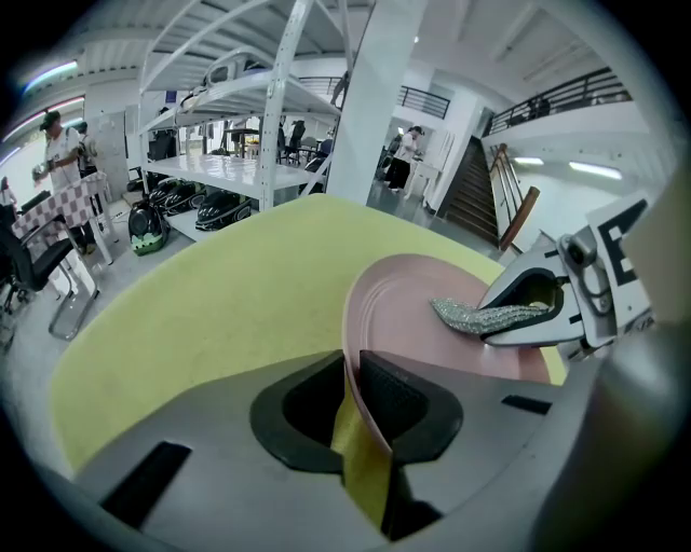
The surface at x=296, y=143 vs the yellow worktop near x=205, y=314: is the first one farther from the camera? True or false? True
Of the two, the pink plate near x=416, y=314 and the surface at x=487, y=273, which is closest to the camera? The pink plate near x=416, y=314
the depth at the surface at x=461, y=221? 239.1 centimetres
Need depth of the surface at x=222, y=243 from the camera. 18.9 centimetres
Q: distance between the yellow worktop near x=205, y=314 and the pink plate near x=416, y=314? 20.6 centimetres
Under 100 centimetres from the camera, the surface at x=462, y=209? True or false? False
